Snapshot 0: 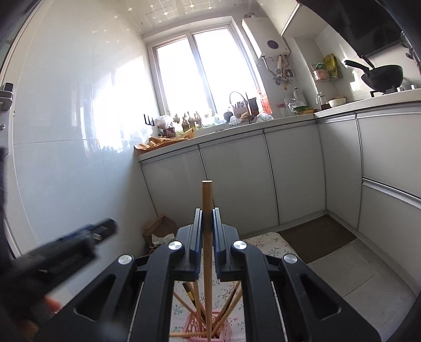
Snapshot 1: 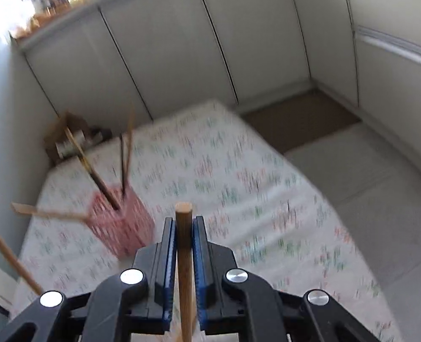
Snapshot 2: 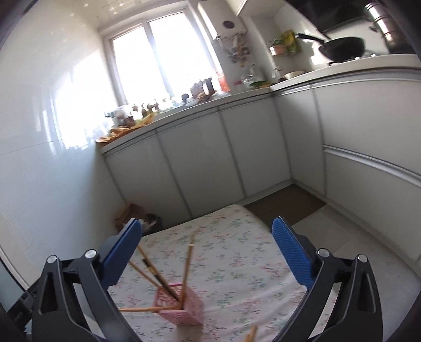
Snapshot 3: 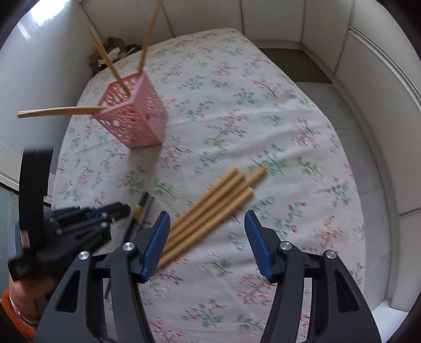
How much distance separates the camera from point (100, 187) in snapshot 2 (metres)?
0.78 m
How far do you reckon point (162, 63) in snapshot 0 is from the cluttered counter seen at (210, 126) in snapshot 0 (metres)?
0.99 m
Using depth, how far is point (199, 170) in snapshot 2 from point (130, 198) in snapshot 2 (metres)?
0.51 m
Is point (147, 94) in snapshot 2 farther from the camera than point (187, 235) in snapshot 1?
yes
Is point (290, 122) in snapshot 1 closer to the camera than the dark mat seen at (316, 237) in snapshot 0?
no
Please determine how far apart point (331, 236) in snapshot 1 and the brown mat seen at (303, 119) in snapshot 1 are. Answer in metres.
0.85 m
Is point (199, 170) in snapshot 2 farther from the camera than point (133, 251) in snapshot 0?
yes
